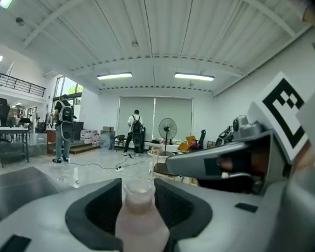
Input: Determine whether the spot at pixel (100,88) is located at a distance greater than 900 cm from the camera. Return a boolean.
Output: False
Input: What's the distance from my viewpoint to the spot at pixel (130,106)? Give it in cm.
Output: Close to 454.8 cm.
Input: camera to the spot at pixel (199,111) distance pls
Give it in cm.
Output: That's 456.4 cm.
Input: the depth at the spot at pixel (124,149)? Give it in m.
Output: It's about 4.292 m away.
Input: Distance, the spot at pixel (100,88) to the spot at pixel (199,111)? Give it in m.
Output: My estimate is 5.057 m.
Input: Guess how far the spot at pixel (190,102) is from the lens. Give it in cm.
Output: About 465.4 cm from the camera.
